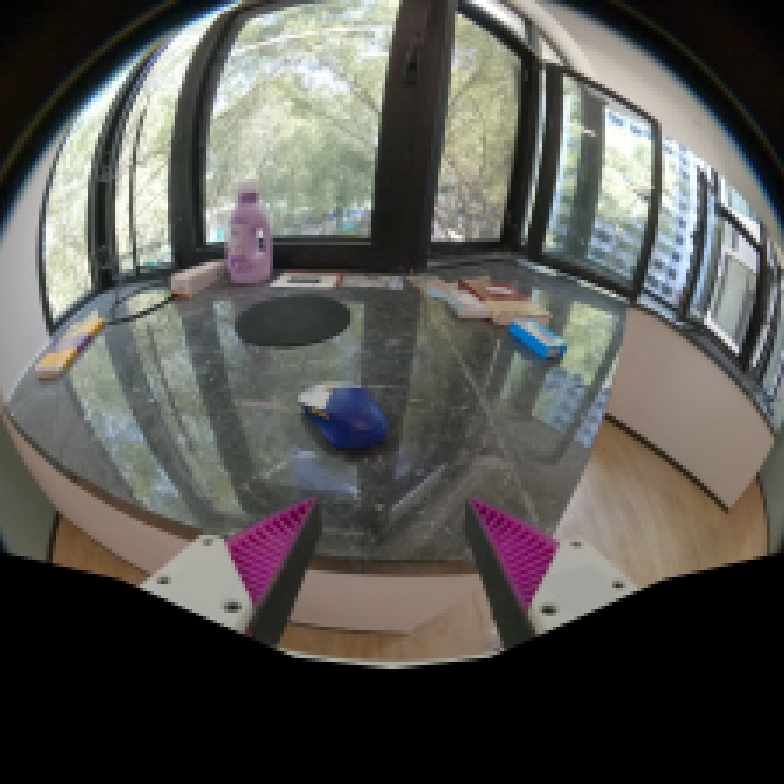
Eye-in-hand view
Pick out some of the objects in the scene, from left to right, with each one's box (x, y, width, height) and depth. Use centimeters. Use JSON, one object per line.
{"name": "white box", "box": [172, 259, 52, 39], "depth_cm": 60.7}
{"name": "purple plastic bottle", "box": [228, 182, 45, 102], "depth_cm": 64.4}
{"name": "black round mat", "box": [234, 294, 116, 52], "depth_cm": 53.4}
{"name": "blue computer mouse", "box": [298, 382, 90, 70], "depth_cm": 30.1}
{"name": "blue box", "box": [508, 318, 59, 39], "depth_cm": 52.0}

